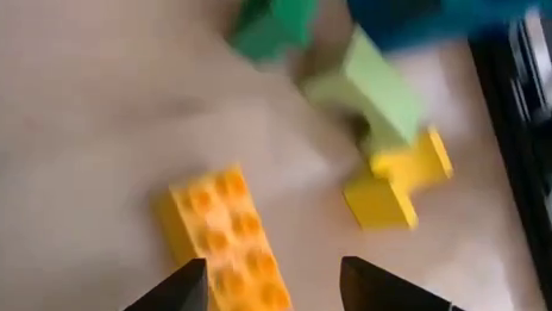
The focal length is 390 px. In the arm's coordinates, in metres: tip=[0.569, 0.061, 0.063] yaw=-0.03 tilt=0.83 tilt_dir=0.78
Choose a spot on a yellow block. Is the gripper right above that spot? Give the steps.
Yellow block: at (207, 212)
Where the gripper would land: (175, 283)
Error right in the image: about -0.001 m
Error up in the image: about 0.024 m
Image right, in the arm's axes = (cos(yaw), sin(yaw)) = (cos(-0.03), sin(-0.03)) = (1.000, -0.030)
Image up, in the arm's axes = (-sin(yaw), cos(yaw)) = (0.030, 1.000)
Move = error right * image right + error up * image up = -0.001 * (1.000, -0.030) + 0.024 * (0.030, 1.000) = (0.000, 0.024) m
Target = tip + move = (0.569, 0.061) + (0.000, 0.024) = (0.569, 0.085) m
Distance to move = sqrt(0.000^2 + 0.024^2) = 0.024 m
Lined up (within 0.02 m)? 0.024 >= 0.02, so no
